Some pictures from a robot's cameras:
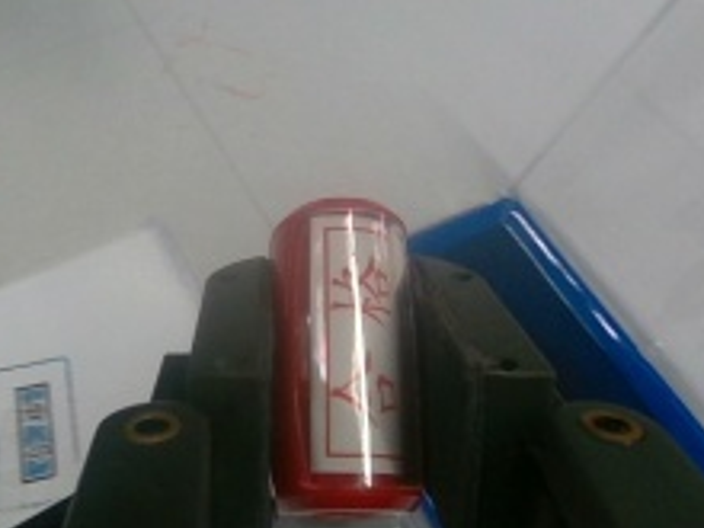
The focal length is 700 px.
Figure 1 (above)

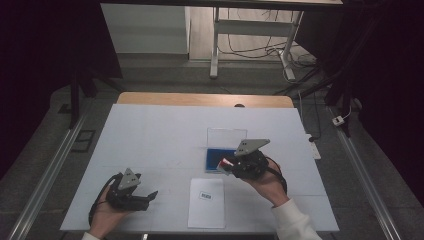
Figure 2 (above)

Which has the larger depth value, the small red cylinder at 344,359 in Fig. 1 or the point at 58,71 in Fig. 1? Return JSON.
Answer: {"answer": "point at 58,71 in Fig. 1"}
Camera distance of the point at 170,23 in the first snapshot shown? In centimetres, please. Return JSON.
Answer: {"answer_cm": 29.4}
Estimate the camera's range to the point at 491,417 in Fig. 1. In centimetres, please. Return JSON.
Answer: {"answer_cm": 7.4}
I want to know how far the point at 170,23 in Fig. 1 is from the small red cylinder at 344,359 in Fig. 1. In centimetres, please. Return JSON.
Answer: {"answer_cm": 24.7}
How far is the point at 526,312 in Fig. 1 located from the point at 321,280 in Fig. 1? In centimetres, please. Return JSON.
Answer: {"answer_cm": 14.0}
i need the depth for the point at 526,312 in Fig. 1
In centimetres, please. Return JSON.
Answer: {"answer_cm": 22.2}
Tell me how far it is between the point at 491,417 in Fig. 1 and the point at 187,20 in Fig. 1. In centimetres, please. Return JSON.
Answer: {"answer_cm": 26.7}
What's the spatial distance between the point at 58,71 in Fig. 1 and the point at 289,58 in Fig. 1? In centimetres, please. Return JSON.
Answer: {"answer_cm": 9.4}
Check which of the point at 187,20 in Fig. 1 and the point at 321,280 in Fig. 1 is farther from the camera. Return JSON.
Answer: {"answer": "point at 187,20 in Fig. 1"}
